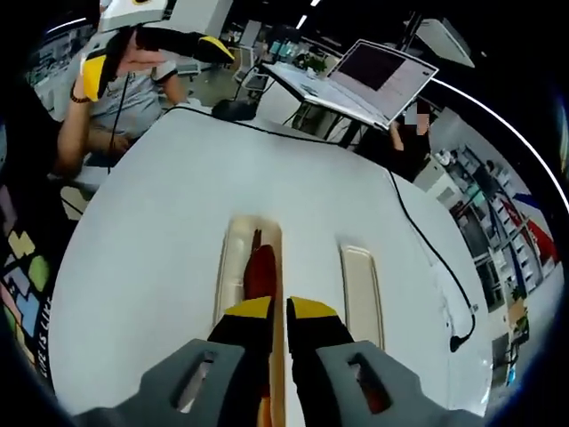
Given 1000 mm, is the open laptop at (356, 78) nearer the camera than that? Yes.
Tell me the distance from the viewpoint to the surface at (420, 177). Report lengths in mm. 2528 mm.
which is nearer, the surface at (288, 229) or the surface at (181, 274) The surface at (181, 274).
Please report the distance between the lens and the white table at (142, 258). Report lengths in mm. 133 mm.
